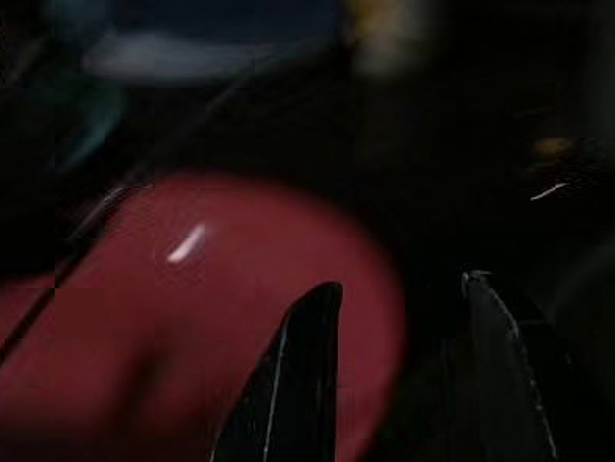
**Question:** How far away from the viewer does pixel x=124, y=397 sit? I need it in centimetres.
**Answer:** 22.1 cm

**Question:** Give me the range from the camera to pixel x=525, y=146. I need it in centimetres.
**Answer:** 38.8 cm

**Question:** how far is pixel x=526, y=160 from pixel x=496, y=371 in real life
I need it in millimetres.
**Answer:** 306 mm

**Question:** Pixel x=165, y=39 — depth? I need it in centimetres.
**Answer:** 54.4 cm

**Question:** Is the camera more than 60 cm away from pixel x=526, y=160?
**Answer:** no

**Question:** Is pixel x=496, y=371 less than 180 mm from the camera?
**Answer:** yes

